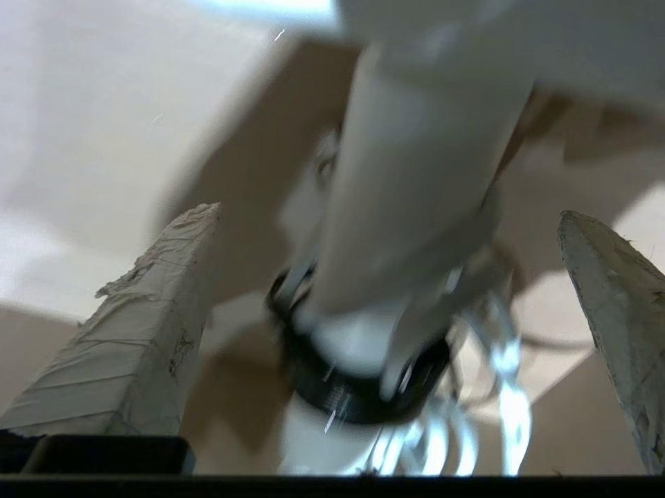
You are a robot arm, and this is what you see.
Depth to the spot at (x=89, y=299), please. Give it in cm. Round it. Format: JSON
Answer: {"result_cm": 21}
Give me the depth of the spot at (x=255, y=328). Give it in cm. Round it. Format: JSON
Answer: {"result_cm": 21}
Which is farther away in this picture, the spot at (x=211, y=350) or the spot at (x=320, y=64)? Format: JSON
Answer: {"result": "spot at (x=211, y=350)"}
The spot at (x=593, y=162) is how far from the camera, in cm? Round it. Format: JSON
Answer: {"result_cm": 14}
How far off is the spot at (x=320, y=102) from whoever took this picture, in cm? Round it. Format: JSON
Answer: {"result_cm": 14}
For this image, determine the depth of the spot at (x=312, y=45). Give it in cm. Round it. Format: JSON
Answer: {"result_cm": 13}
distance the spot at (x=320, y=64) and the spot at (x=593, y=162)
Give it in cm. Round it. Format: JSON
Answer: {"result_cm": 9}
